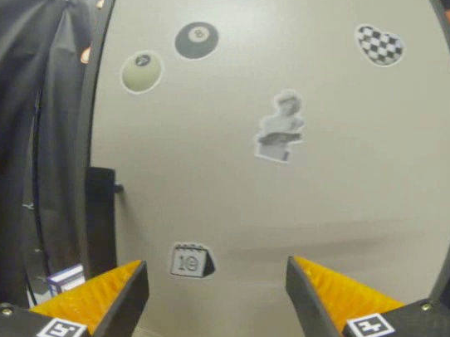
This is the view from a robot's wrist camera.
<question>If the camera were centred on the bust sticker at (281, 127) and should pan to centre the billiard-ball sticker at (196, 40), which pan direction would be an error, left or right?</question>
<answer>right</answer>
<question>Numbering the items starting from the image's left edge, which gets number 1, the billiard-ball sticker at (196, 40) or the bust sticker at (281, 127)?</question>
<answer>the billiard-ball sticker</answer>
